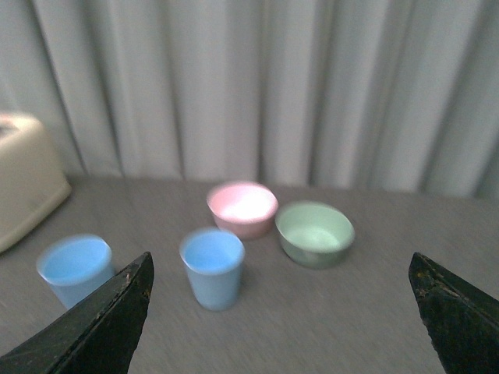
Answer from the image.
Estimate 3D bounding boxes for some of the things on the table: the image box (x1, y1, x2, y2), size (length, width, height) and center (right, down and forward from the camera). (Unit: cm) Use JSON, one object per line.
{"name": "blue cup", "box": [180, 228, 245, 311], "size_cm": [7.8, 7.5, 8.0], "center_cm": [-4.8, 11.4, 41.1]}

